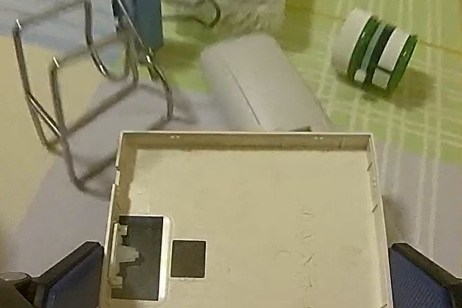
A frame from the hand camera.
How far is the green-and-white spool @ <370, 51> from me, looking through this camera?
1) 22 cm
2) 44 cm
1

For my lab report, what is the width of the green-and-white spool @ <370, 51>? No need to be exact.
3 cm

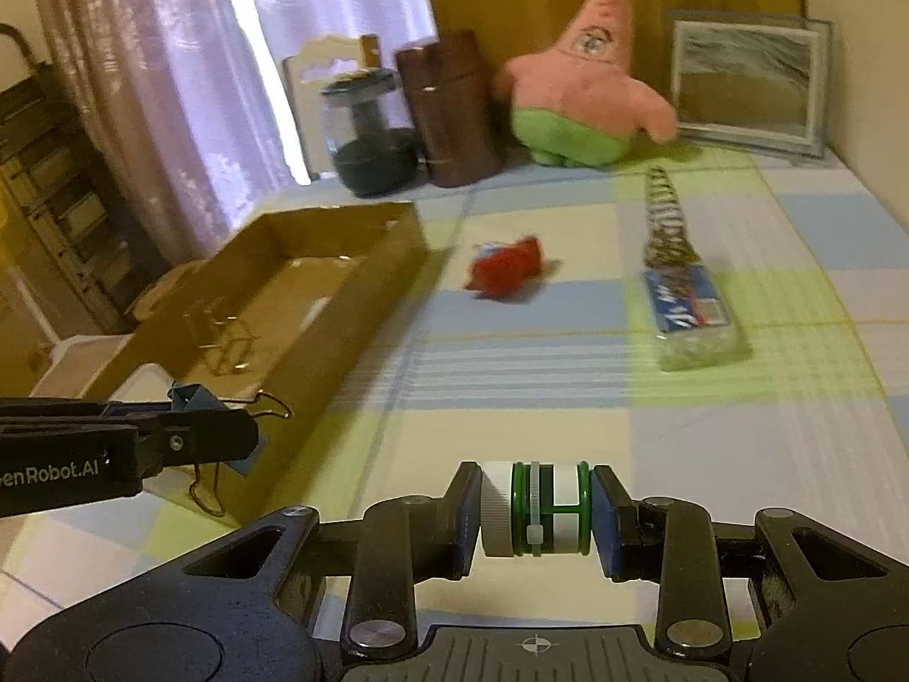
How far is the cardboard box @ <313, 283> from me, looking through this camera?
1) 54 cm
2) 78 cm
1

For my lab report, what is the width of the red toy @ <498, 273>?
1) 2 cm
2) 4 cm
2

